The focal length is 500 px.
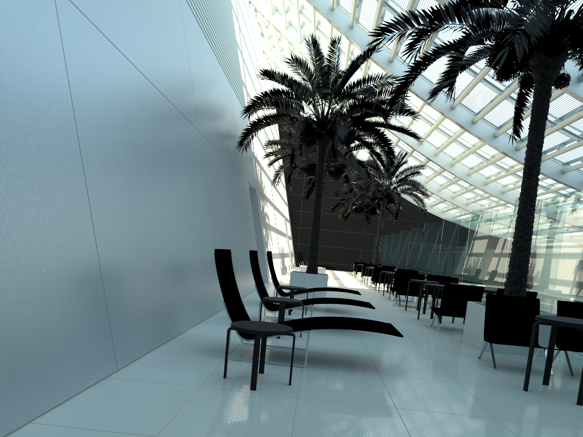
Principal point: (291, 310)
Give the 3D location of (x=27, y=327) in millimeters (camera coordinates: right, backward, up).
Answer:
(-1691, -3181, -107)

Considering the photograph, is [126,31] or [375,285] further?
[375,285]

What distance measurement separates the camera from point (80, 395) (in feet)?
12.1

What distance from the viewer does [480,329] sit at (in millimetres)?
7488

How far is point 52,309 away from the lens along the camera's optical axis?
349 cm

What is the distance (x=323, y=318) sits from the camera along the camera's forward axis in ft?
19.5

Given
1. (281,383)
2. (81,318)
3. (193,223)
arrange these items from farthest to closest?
(193,223) → (281,383) → (81,318)

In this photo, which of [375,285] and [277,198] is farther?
[277,198]

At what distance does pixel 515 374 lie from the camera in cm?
586

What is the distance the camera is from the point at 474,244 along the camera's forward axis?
12691 millimetres

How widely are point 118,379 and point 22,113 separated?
6.95ft

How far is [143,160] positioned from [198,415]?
3.55m

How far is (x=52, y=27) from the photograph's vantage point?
13.1ft

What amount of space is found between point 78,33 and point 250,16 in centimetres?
2287

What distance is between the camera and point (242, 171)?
14.3 m

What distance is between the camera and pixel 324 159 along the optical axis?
13.2 meters

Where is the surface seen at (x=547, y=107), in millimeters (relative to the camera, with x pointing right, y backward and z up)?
(3817, -7404, 3038)

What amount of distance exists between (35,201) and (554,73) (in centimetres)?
736

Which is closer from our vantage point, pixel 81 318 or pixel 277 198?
pixel 81 318

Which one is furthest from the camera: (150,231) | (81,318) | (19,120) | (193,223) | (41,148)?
(193,223)

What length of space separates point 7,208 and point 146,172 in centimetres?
293

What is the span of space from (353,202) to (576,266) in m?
19.5

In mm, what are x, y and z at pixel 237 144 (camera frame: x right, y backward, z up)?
(-1384, -12768, 4287)
